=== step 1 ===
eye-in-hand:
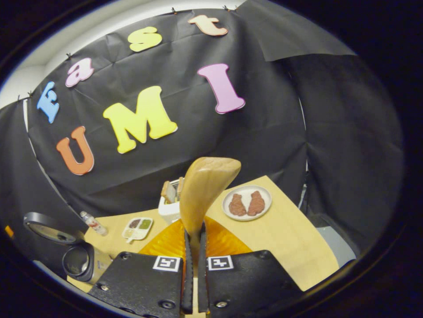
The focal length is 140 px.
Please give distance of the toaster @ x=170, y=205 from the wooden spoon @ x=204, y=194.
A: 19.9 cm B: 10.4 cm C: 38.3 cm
C
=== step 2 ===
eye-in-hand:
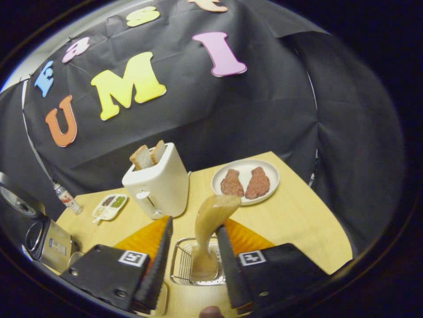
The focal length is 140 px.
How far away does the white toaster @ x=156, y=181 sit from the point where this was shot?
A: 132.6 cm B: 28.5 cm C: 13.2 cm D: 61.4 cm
B
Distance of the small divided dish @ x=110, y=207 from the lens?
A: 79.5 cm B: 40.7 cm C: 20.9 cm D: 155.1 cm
B
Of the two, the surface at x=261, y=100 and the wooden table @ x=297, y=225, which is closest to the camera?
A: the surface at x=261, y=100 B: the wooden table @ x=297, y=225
B
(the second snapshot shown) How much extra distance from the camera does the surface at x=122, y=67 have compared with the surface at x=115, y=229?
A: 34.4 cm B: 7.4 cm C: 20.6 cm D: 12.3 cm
D
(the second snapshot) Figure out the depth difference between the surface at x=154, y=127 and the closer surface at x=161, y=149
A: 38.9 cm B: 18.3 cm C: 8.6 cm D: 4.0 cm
B
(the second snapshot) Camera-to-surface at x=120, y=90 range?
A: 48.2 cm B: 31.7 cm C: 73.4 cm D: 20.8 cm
A
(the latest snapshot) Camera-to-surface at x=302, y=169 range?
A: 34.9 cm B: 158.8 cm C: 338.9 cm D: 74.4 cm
D
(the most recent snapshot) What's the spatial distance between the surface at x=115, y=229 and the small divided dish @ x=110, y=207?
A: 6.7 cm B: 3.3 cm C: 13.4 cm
C
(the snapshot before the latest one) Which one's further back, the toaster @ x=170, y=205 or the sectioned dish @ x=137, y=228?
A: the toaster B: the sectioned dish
B
